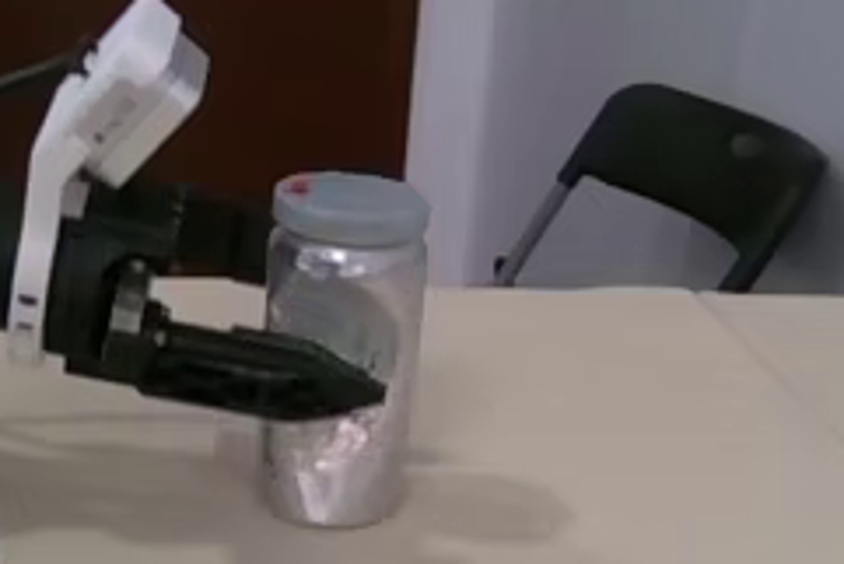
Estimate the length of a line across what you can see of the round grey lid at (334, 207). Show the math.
Real size ≈ 4.9 cm
Opposite edges: (274, 201), (427, 218)
Size in the image = √((427 - 274)² + (218 - 201)²) = 154 px
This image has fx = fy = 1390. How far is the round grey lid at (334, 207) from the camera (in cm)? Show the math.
Depth = focal length · real size / size in the image = 1390 · 4.9 / 154 = 44.2 cm
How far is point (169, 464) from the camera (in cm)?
49.6
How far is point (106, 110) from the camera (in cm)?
41.0
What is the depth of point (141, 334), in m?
0.421
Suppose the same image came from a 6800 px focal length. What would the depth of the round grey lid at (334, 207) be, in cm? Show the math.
Depth = focal length · real size / size in the image = 6800 · 4.9 / 154 = 216.4 cm
